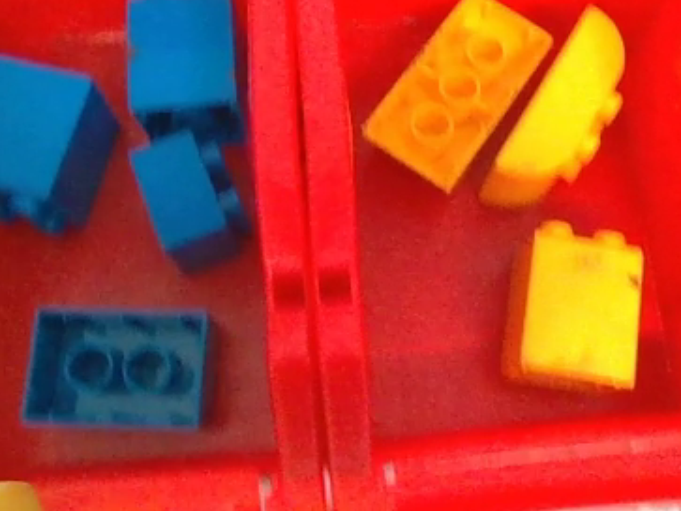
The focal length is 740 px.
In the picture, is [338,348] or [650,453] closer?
[338,348]

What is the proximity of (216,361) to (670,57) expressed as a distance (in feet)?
0.533

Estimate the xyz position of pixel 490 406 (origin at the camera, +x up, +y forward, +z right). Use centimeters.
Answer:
(-4.6, 22.4, 4.6)

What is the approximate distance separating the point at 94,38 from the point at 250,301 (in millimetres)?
104

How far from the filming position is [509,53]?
229 mm

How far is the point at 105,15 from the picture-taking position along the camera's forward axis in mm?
243

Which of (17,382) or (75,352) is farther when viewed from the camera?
(17,382)

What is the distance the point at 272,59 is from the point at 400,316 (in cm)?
9.4

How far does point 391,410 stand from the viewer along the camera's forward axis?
22.4cm

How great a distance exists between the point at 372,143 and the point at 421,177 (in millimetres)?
20

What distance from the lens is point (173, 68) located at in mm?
221

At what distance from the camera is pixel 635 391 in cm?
22.4

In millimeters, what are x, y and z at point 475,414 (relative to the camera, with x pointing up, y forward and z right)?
(-48, 223, 41)

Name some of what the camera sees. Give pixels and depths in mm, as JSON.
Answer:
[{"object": "tray", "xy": [301, 357], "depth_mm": 152}]

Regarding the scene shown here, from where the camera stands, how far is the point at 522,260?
8.60 inches

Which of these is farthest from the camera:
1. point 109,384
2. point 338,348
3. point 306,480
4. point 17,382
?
point 17,382

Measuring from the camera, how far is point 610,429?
0.594ft

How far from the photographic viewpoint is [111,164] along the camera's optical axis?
0.245 m
